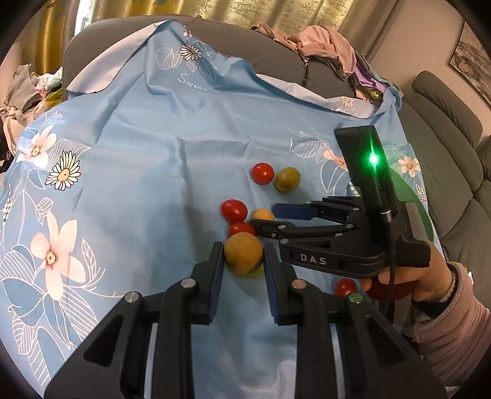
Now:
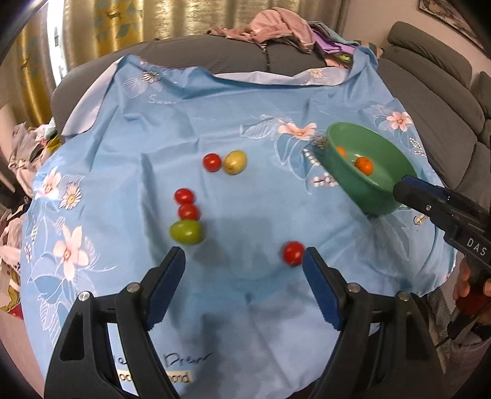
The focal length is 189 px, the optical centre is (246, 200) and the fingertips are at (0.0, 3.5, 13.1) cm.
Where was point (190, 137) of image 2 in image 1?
[238, 136]
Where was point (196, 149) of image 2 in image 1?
[243, 152]
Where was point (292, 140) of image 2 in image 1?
[338, 169]
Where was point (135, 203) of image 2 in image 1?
[164, 204]
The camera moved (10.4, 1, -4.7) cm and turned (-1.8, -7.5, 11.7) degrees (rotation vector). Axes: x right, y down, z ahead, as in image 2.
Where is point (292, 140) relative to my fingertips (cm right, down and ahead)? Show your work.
In image 1: (338, 169)
Lens distortion: too large to triangulate
Estimated depth ≈ 33.0 cm
Right of the camera ≈ 8.6 cm
Down from the camera ≈ -11.1 cm
Offset = (right, down, depth) - fingertips = (8.6, -11.1, 33.0) - (0.0, 3.5, 13.1) = (8.6, -14.6, 19.9) cm
Is that point where the fingertips would close? no
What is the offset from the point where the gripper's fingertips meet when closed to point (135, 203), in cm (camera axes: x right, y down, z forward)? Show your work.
In image 1: (164, 204)
Lens distortion: too large to triangulate
Estimated depth ≈ 22.8 cm
Right of the camera ≈ -15.2 cm
Down from the camera ≈ 0.4 cm
Offset = (right, down, depth) - fingertips = (-15.2, 0.4, 22.8) - (0.0, 3.5, 13.1) = (-15.2, -3.1, 9.7) cm
Is that point where the fingertips would close? no
